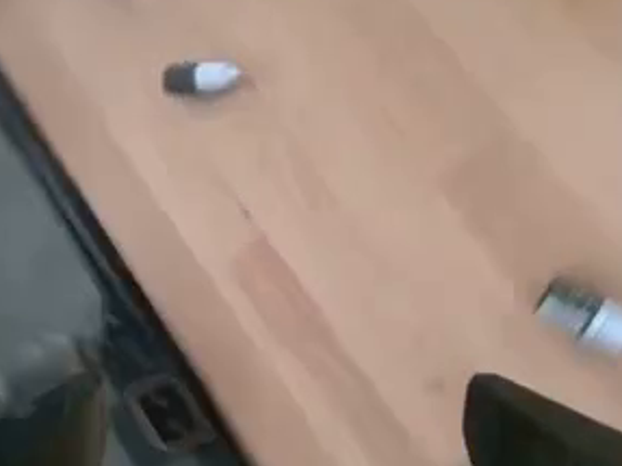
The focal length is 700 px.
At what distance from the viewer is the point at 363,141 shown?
38.8cm

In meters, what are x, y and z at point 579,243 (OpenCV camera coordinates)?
(0.125, 0.006, 0.346)

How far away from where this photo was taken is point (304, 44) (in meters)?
0.399

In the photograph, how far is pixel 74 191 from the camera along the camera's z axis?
47.8 centimetres

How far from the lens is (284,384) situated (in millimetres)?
413

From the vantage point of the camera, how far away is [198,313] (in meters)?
0.435

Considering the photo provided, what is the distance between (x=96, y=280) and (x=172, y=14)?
180 millimetres

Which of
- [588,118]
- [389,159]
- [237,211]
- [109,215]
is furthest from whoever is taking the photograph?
[109,215]

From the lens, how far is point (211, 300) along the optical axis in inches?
16.97

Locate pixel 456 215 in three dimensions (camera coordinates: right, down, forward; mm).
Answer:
(72, -8, 369)

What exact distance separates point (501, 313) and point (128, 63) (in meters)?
0.273

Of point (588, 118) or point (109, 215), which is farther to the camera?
point (109, 215)

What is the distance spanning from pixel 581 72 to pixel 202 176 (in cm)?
21.3

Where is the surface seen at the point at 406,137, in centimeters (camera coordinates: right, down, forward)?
(4.8, -4.9, 37.8)

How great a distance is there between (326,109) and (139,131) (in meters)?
0.129

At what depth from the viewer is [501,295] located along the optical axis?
0.361 metres

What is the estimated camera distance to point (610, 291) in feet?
1.121

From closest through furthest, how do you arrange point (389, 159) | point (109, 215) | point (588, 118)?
point (588, 118) < point (389, 159) < point (109, 215)

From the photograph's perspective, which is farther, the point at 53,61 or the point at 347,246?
the point at 53,61

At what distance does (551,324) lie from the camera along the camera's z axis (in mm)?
353

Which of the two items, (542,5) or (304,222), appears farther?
(304,222)

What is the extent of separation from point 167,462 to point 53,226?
19.9cm

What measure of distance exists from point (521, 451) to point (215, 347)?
1.162ft
